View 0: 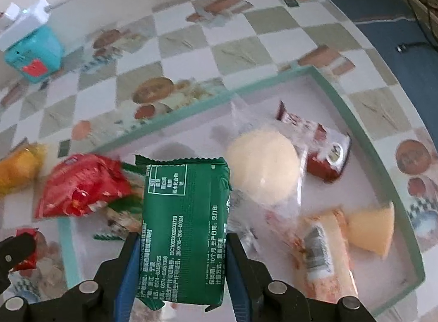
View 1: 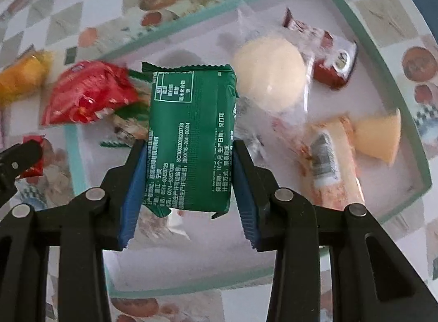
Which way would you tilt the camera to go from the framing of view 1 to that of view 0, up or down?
up
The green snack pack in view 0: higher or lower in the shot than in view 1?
lower
